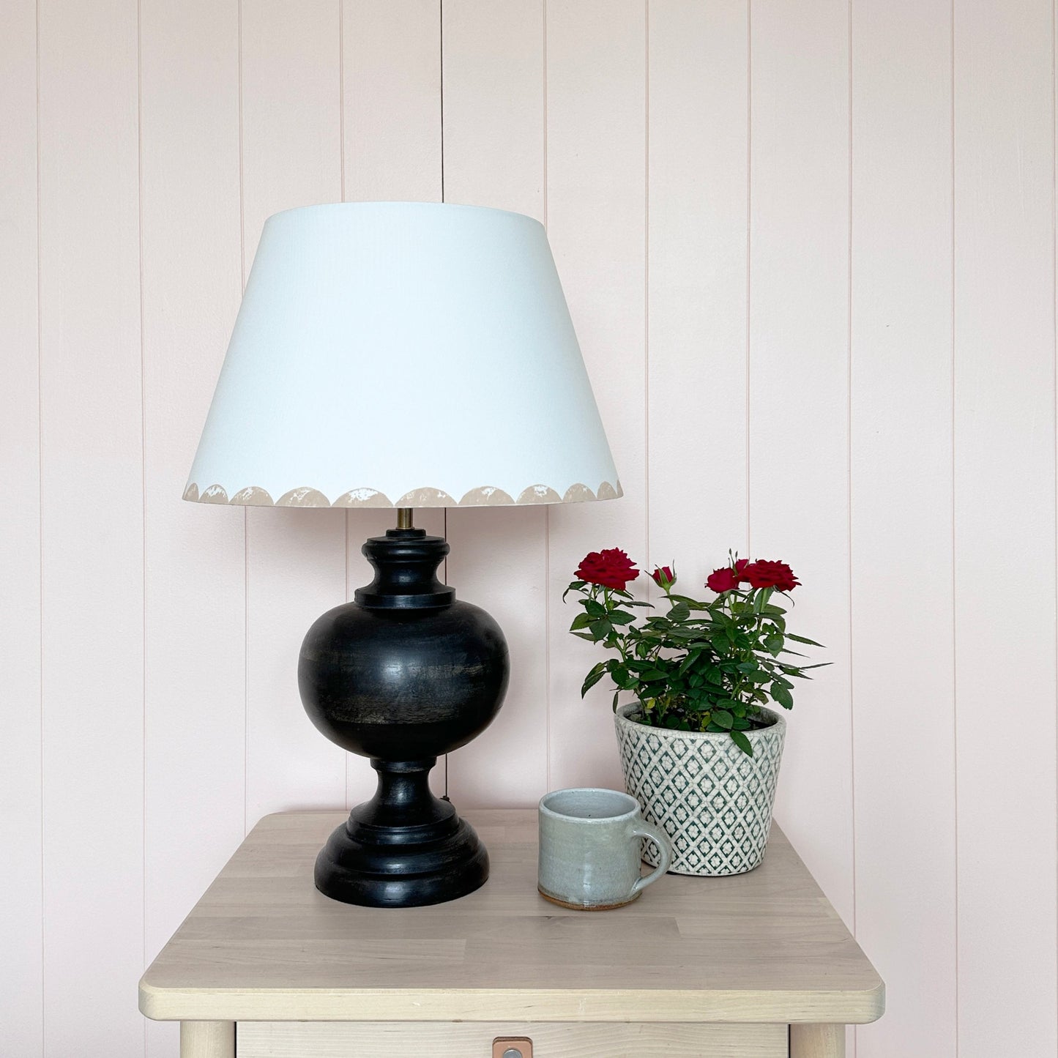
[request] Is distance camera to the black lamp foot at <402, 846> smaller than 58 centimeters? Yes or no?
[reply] No
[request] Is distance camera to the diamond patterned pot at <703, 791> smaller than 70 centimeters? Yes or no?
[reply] No
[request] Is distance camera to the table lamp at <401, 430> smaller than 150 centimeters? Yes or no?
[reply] Yes
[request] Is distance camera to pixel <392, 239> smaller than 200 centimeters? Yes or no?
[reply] Yes
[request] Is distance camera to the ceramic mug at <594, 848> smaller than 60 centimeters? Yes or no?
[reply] No
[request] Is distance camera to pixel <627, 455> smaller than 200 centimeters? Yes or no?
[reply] Yes
